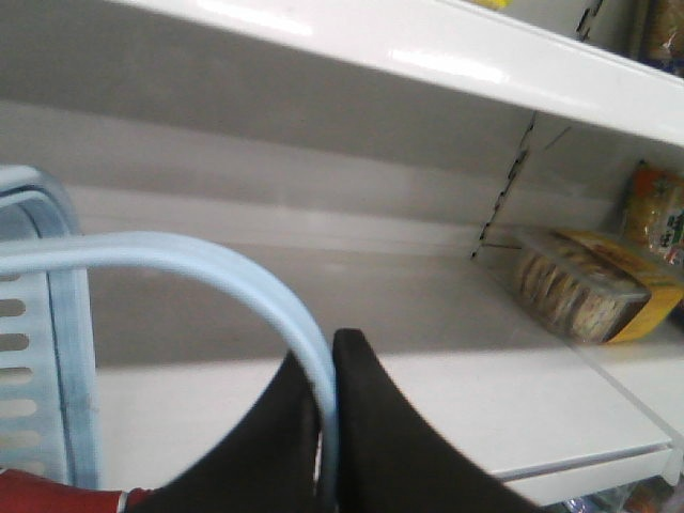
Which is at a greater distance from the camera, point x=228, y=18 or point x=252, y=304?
Point x=228, y=18 sits farther back.
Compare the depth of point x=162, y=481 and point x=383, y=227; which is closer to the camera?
Point x=162, y=481, it seems.
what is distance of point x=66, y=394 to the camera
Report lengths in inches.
Around 9.3 inches.
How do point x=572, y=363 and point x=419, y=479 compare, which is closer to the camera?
That's point x=419, y=479.
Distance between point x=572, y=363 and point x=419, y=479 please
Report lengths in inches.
approx 23.7 inches
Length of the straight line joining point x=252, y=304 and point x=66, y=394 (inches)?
About 7.0 inches apart.
